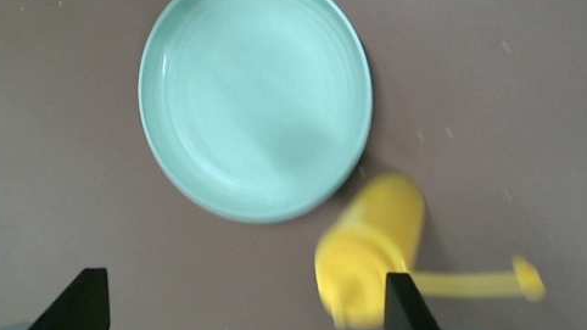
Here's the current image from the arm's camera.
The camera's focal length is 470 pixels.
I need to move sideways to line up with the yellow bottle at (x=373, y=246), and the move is 5.6cm to the right.
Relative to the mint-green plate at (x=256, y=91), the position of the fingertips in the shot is lower.
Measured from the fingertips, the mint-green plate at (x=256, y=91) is 23.8cm away.
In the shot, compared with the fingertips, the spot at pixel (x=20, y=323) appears lower.
